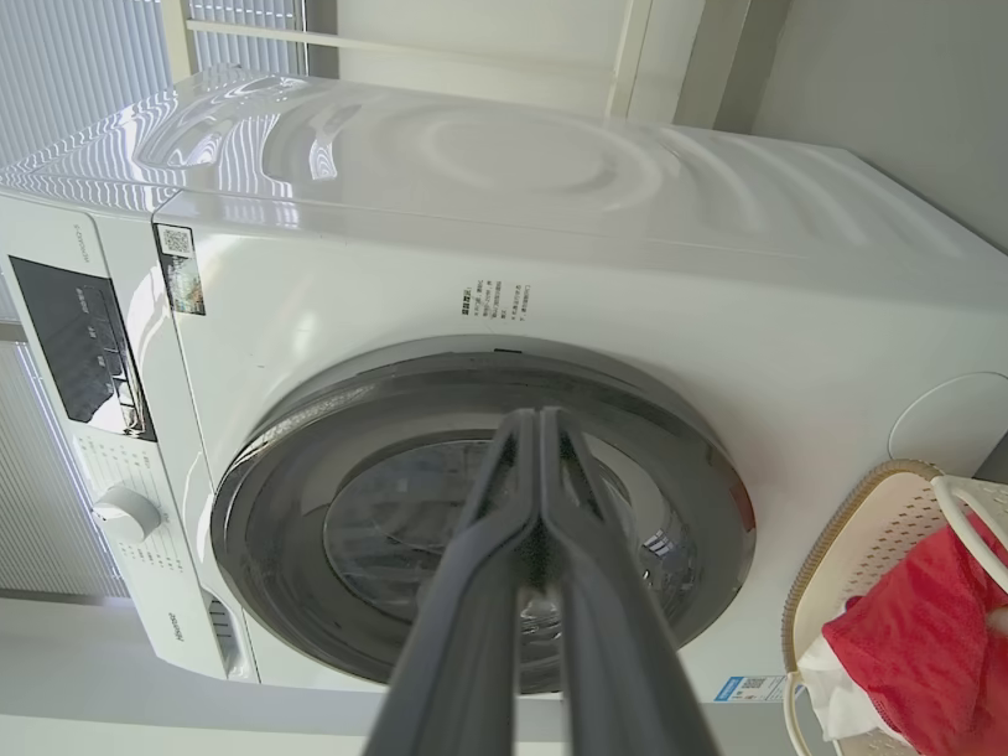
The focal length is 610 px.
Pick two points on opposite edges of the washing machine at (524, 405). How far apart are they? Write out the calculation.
Actual size ~ 78.3 cm
Opposite edges: (38, 354), (986, 455)
Size in pixels = sqrt((986 - 38)**2 + (455 - 354)**2) = 953 px
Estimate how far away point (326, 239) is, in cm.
40.0
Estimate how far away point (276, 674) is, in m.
0.679
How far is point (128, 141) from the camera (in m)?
0.492
